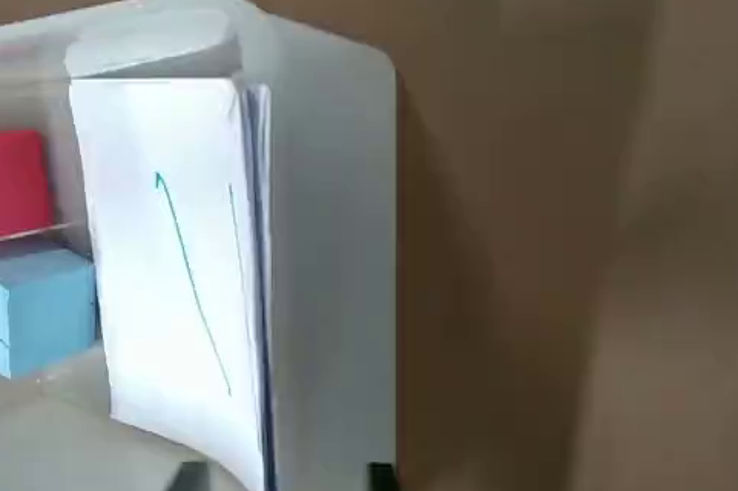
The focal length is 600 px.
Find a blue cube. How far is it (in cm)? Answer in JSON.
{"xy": [22, 293], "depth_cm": 32.9}
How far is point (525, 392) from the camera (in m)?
0.240
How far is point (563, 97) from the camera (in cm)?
20.3
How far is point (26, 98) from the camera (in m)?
0.362
